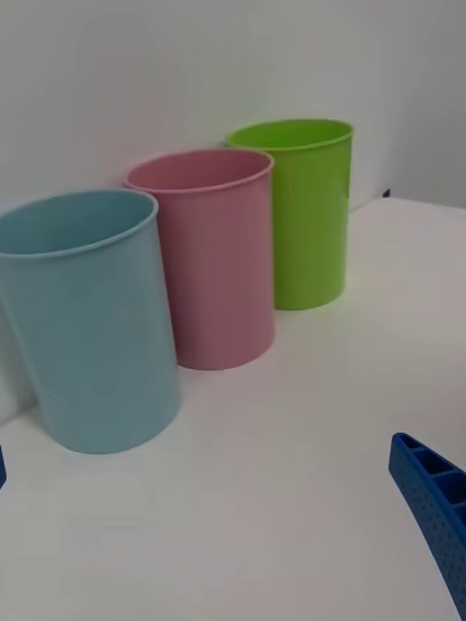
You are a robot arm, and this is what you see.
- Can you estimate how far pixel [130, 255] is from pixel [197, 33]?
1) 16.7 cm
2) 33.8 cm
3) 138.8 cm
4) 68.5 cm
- 2) 33.8 cm
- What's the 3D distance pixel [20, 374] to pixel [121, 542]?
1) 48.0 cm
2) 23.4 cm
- 2) 23.4 cm
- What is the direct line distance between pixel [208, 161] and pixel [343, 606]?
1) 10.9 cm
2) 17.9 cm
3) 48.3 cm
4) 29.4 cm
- 3) 48.3 cm
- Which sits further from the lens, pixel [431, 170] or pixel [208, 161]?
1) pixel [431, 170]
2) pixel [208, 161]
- 1) pixel [431, 170]
